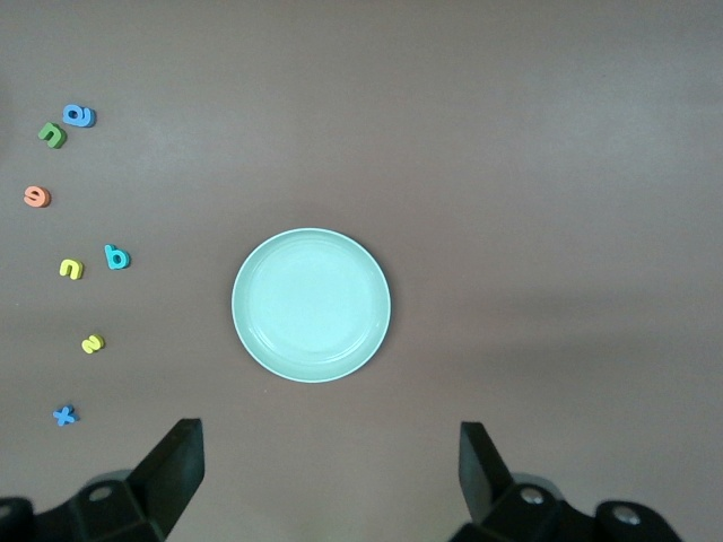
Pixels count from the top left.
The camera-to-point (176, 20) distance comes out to 517 millimeters.
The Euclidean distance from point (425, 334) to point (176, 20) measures 493 millimeters.
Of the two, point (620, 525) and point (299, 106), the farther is point (299, 106).
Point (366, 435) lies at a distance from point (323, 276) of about 230 millimeters.
